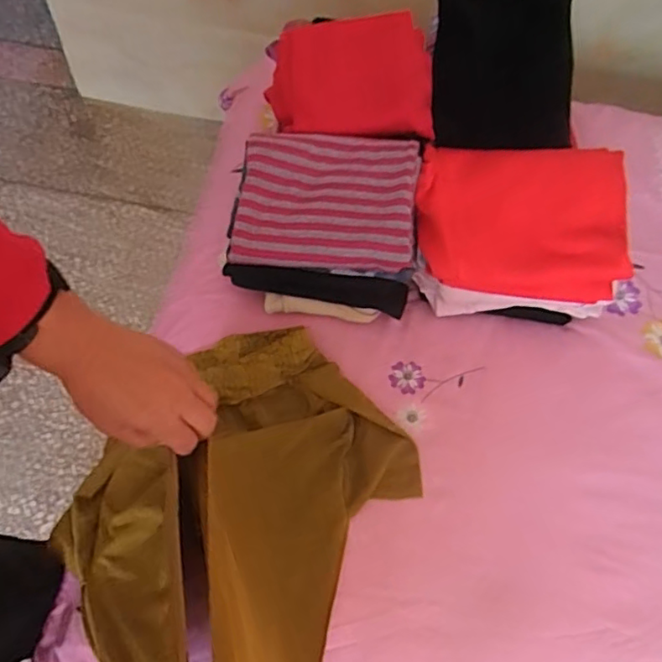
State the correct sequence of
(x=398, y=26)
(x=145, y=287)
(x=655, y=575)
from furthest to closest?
1. (x=145, y=287)
2. (x=398, y=26)
3. (x=655, y=575)

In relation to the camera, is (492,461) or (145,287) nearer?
(492,461)

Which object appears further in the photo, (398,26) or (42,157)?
(42,157)

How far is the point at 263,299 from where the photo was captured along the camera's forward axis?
2.489 ft

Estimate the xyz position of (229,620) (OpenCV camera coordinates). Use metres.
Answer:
(-0.067, 0.190, 0.399)

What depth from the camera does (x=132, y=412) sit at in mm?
454

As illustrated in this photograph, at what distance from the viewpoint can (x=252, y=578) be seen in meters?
0.616

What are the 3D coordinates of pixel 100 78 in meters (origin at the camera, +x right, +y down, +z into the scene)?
(-0.588, -0.644, 1.521)

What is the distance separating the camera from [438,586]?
65.6cm

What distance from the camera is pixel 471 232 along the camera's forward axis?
0.694m

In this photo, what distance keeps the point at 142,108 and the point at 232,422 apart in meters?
1.135

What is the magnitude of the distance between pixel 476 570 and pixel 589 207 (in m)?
0.425

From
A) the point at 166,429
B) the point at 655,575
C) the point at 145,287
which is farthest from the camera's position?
the point at 145,287

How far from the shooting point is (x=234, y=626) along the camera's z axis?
40.8 centimetres

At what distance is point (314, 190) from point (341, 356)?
0.205 m

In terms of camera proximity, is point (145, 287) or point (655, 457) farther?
point (145, 287)

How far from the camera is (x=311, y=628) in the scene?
0.605 metres

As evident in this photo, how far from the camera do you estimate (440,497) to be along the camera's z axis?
695mm

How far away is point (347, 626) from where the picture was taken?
0.630 m

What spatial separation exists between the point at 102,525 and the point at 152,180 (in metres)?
1.011

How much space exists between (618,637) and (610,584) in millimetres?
51

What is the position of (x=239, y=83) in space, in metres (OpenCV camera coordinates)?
(-0.159, -0.429, 1.032)

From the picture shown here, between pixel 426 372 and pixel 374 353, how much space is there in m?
0.070
